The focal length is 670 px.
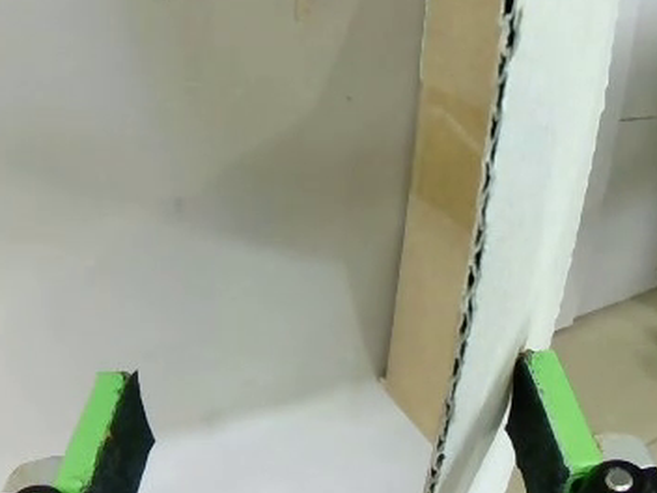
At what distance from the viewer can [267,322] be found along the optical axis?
0.932 feet

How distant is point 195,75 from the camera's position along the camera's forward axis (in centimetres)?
22.2

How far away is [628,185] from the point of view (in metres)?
0.362

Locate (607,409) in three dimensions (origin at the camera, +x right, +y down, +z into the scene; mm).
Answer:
(139, 82, 312)

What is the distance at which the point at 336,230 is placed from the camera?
0.919 feet

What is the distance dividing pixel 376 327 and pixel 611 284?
0.173 metres

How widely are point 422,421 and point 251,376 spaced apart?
0.082m

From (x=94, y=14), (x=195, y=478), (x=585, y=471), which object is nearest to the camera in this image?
(x=585, y=471)

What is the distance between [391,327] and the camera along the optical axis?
1.052 feet

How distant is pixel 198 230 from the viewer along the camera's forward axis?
0.249 metres

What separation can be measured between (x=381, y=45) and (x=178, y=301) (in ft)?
0.418

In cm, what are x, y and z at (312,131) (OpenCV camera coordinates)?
(-0.6, -4.4, 25.4)

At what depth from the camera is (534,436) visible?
0.126 metres

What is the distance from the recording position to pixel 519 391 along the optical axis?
14.0 centimetres

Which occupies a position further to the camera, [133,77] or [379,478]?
[379,478]

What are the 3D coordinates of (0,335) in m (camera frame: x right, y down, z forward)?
(-0.121, 0.034, 0.229)

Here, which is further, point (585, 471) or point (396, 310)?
point (396, 310)

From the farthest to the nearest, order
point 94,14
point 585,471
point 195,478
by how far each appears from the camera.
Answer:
point 195,478, point 94,14, point 585,471

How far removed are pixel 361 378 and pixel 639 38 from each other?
0.741 feet

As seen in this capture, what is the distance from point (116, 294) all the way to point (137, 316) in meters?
0.014

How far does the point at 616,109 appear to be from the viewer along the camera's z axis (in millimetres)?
330

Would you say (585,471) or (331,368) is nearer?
(585,471)

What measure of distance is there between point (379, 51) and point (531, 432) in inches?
6.65
